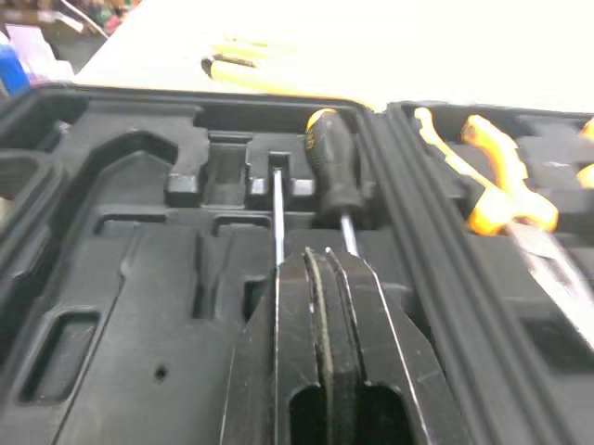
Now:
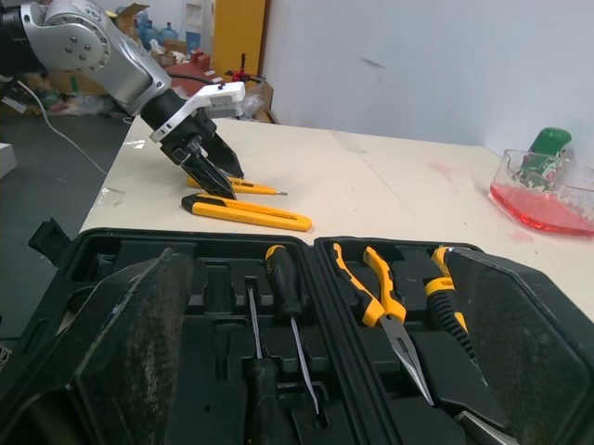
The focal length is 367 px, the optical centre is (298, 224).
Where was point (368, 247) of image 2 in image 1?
[472, 117]
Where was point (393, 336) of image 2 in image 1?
[535, 253]
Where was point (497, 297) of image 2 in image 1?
on the gripper
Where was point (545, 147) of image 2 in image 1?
out of view
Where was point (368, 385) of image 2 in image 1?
[497, 345]
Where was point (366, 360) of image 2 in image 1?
[487, 294]
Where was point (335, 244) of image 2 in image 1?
[420, 109]
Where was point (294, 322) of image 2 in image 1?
[347, 221]
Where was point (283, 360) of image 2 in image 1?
hidden
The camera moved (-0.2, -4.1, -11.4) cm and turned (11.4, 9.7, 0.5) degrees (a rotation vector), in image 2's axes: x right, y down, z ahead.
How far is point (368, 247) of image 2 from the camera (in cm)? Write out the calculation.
Match in image 1: (472, 117)
Lens distortion: small
Without the rotation = (472, 117) rotated by (-11.4, -9.7, -0.5) degrees = (396, 196)
Parallax in y = 196 - 247 = -51 px
Pixels from centre = 196 - 224 = -28 px
Depth = (focal length × move down - pixels from centre × move ahead) / parallax = (367 × (-4.1) - (-28) × (-11.4)) / (-51) = (-1504.7 - 319.2) / (-51) = -1823.9 / (-51) = 35.8 cm
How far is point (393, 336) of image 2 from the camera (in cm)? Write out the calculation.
Match in image 1: (535, 253)
Lens distortion: small
Without the rotation = (535, 253) rotated by (-11.4, -9.7, -0.5) degrees = (462, 321)
Parallax in x = 462 - 393 = 69 px
Pixels from centre = 462 - 298 = 164 px
Depth = (focal length × move right - pixels from centre × move ahead) / parallax = (367 × (-0.2) - 164 × (-11.4)) / 69 = (-73.4 - (-1869.6)) / 69 = 1796.2 / 69 = 26.0 cm
